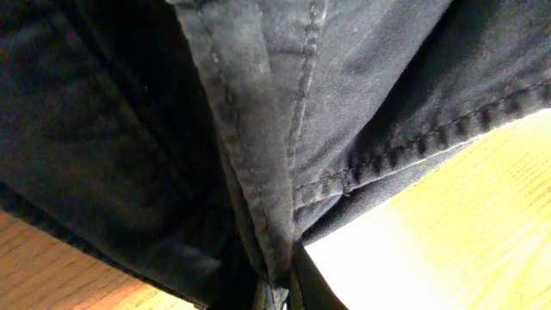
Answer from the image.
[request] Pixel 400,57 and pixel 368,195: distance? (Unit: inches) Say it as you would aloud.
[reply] two inches
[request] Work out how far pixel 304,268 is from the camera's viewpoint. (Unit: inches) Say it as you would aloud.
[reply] three inches
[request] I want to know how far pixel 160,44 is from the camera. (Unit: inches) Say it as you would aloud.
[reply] three inches
